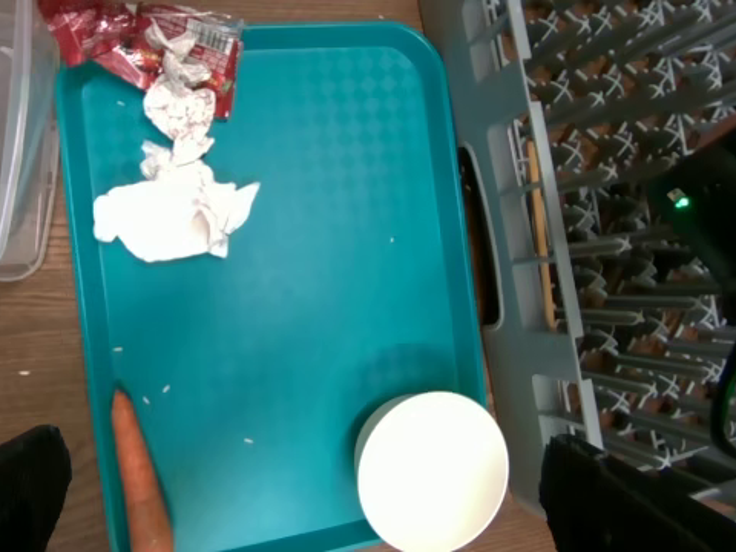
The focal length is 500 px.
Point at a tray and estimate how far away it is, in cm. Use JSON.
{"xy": [259, 344], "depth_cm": 38.6}
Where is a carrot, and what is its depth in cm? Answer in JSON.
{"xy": [143, 477], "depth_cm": 35.0}
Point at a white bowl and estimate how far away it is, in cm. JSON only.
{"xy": [433, 459], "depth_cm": 36.3}
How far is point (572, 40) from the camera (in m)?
0.414
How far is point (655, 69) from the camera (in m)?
0.442
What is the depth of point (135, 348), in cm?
36.9
